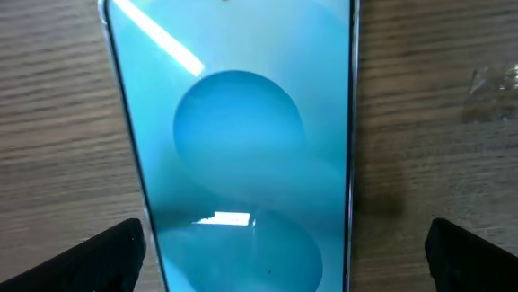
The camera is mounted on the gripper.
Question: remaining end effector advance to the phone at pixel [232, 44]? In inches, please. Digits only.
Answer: 0.6

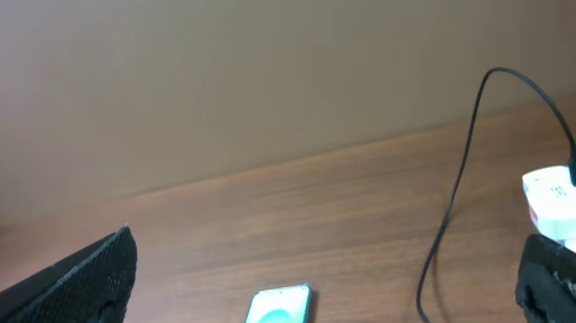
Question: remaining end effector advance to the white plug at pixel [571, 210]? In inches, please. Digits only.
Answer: 7.8

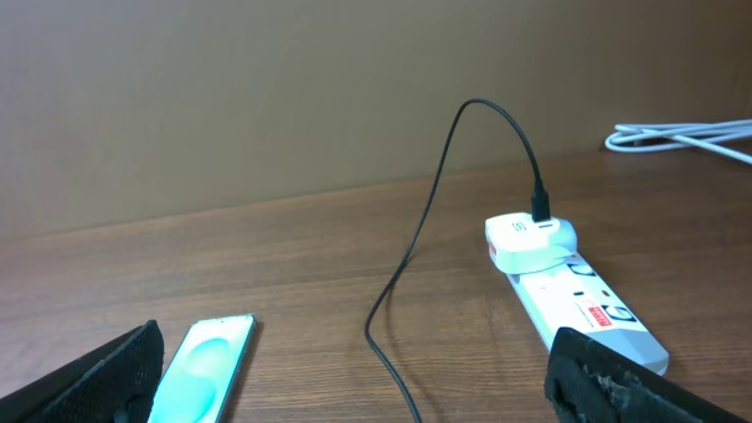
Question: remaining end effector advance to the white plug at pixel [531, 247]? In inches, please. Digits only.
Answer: 8.5

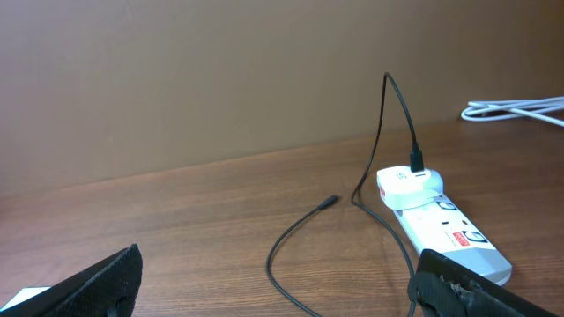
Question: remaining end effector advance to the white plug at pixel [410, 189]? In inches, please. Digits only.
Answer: 8.4

